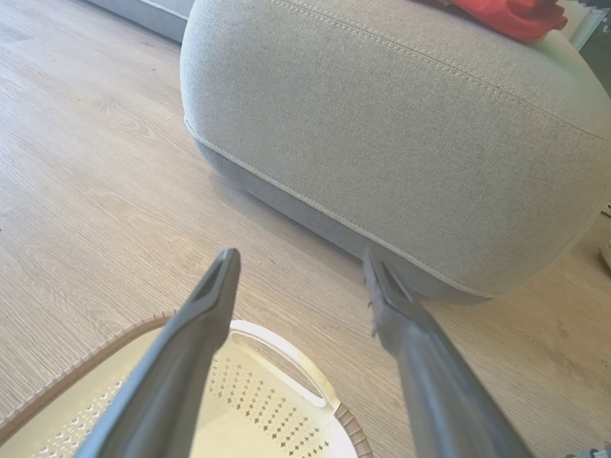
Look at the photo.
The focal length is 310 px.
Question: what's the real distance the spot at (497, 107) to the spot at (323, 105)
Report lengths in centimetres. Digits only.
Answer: 18.3

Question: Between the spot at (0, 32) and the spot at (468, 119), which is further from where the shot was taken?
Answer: spot at (0, 32)

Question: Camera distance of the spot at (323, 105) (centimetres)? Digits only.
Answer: 36.5

